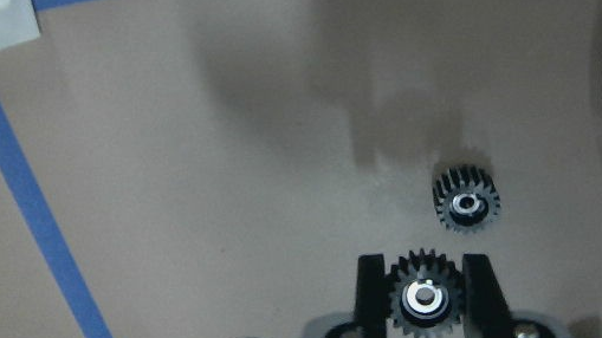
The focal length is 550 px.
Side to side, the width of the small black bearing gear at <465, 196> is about 2.0 cm.
